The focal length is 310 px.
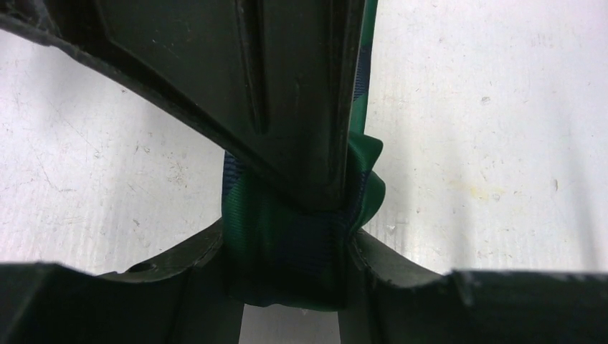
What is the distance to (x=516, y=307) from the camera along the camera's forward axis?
0.031 meters

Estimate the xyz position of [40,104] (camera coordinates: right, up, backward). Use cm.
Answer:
(-13.8, 3.8, -16.1)

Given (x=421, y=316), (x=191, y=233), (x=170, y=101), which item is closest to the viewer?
(x=421, y=316)

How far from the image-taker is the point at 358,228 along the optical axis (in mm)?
110

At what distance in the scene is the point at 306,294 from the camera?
10.9cm

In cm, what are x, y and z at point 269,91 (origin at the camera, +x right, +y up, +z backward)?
(-0.8, 2.1, -7.6)

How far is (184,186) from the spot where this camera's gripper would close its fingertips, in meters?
0.055

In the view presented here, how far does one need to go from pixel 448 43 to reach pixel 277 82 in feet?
0.477

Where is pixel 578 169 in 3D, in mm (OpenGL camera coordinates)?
(147, 3, -163)

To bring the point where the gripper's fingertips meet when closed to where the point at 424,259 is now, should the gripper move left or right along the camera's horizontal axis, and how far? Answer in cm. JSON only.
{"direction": "right", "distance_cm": 6.5}

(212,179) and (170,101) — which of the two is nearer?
(170,101)

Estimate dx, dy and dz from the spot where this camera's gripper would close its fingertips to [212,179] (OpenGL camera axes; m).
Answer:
(-0.040, 0.015, -0.006)

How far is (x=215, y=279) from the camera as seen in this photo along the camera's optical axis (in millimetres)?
84

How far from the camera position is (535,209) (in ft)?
0.518

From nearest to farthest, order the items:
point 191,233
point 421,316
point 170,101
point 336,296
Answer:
point 421,316 → point 170,101 → point 336,296 → point 191,233

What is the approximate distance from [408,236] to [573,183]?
94 mm

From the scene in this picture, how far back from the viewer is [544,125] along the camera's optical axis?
168 millimetres

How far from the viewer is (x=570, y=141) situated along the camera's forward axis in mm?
166

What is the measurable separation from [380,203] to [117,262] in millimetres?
128

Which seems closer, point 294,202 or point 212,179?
point 294,202

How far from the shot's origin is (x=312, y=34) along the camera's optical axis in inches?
2.70

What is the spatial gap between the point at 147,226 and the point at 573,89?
0.241 meters

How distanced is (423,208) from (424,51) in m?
0.090

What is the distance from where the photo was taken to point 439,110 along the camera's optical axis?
0.550 feet

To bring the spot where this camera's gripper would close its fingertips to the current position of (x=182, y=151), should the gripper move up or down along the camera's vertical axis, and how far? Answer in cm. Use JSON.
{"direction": "up", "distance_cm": 2.9}

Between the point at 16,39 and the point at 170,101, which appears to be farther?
the point at 16,39
